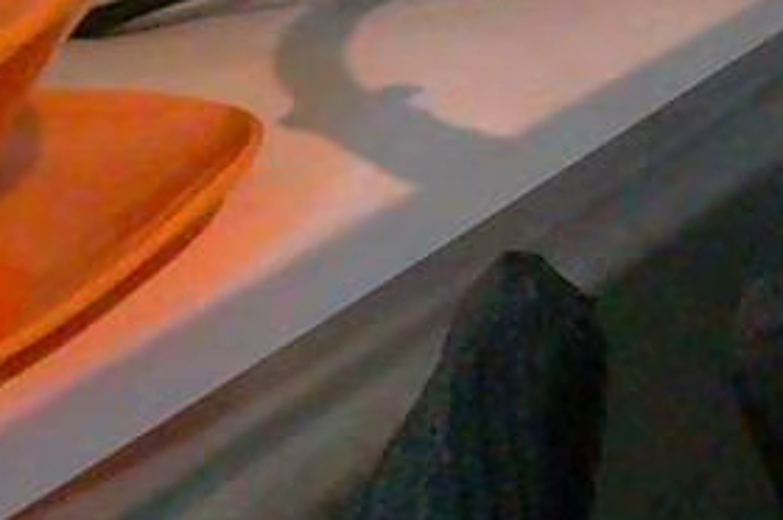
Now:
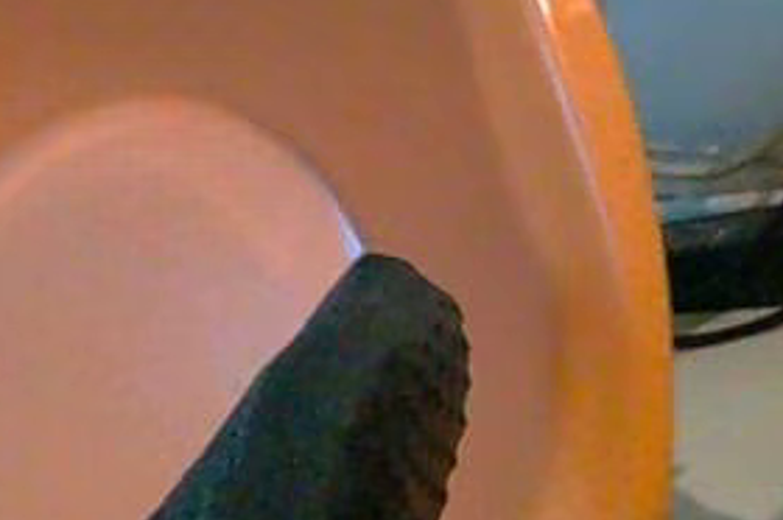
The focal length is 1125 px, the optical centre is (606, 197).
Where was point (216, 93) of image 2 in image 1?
out of view
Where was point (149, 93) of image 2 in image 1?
out of view
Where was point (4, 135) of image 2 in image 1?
out of view
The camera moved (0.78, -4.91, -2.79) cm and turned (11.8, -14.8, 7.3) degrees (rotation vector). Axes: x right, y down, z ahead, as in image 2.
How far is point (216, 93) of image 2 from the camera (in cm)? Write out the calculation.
Same point in image 1: out of view, so can't triangulate
Depth by eye: about 18.6 cm
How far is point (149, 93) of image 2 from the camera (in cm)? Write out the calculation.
Same point in image 1: out of view, so can't triangulate
Depth by eye: about 18.9 cm
